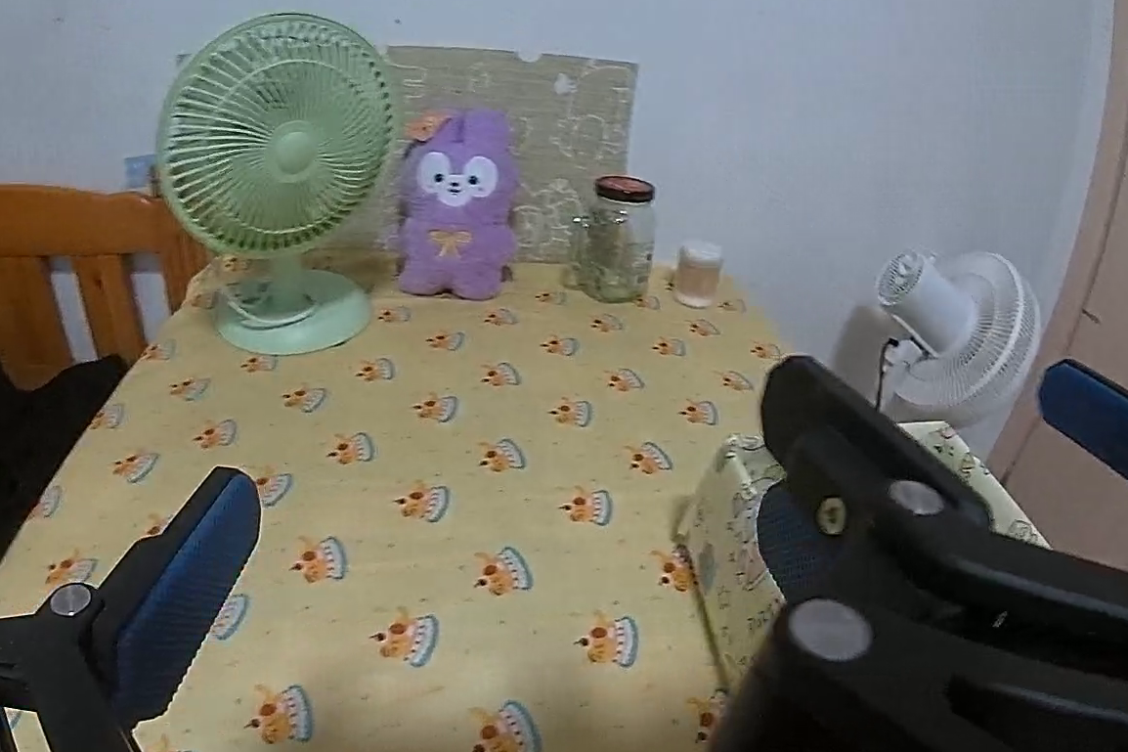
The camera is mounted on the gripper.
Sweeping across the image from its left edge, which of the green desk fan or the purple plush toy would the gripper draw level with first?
the green desk fan
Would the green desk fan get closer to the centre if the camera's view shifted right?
no
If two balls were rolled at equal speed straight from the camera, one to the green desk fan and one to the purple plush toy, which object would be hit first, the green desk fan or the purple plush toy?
the green desk fan
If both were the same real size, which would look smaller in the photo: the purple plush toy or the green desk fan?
the purple plush toy
